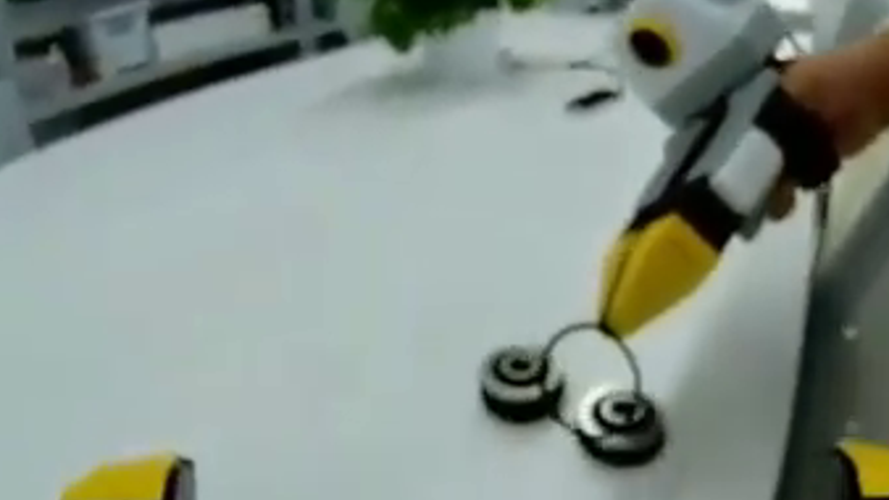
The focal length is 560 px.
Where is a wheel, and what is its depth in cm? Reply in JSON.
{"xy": [519, 377], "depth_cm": 27.0}
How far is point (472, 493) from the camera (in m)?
0.23
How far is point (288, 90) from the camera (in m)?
1.02
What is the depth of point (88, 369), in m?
0.29
